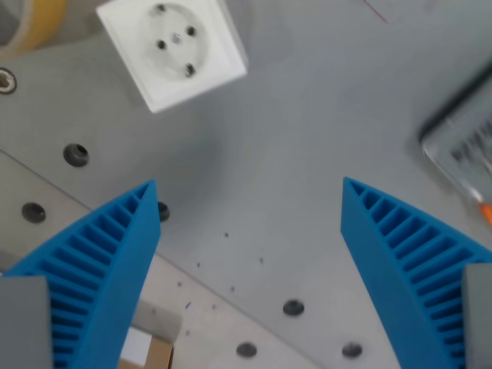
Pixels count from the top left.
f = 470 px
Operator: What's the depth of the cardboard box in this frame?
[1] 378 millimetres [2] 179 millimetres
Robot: 1
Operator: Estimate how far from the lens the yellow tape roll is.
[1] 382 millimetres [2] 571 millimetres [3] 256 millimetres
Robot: 3
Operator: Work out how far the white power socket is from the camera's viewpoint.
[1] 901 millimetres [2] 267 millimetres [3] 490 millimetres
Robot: 2
